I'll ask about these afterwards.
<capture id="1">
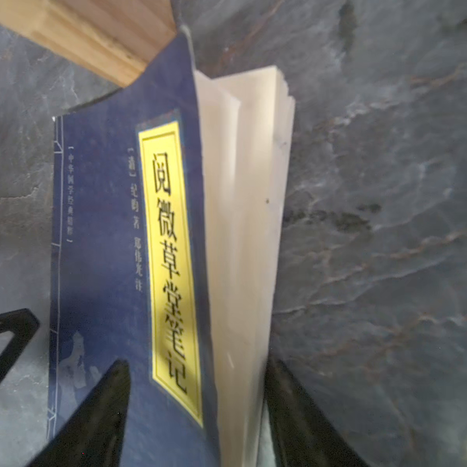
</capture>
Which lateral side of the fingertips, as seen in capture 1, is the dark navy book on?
left
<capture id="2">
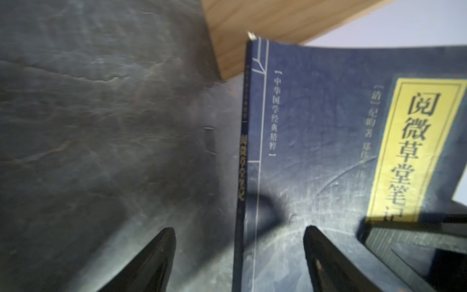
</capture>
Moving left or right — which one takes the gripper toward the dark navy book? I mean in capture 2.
right
